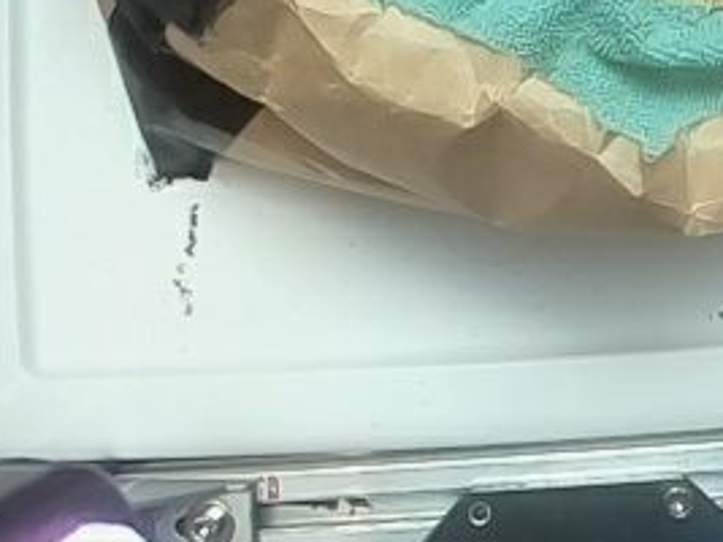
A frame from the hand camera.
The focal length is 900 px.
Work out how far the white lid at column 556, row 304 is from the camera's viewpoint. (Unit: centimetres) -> 27.5 centimetres
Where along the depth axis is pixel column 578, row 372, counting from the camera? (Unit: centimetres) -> 27.4 centimetres
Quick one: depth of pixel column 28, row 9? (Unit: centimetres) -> 29.9 centimetres
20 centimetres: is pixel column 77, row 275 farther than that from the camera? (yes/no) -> Yes
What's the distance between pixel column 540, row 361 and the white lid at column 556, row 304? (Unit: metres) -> 0.018 metres
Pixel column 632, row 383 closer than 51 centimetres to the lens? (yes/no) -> Yes
